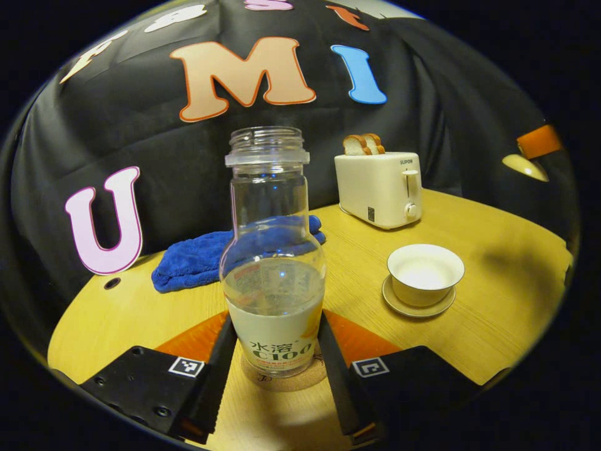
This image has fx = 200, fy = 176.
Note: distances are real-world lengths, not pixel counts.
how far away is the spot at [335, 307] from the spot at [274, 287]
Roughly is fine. around 0.16 m
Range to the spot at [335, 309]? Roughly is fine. around 0.22 m
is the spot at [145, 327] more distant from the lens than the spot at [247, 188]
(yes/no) yes
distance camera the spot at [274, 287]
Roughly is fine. around 0.09 m
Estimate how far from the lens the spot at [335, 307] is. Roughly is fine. around 0.22 m
